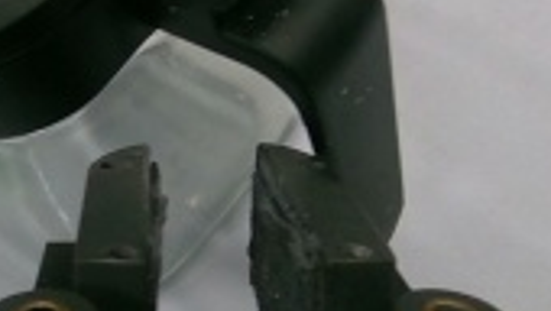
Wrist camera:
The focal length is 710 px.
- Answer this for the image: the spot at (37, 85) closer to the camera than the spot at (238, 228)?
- yes
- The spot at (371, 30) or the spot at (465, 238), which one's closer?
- the spot at (371, 30)
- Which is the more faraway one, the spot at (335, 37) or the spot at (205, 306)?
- the spot at (205, 306)
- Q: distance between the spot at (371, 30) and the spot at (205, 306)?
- 76 mm
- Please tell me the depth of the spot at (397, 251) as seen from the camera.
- 151 mm
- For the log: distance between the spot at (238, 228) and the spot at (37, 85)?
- 81 mm
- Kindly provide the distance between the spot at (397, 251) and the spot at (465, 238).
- 14 mm
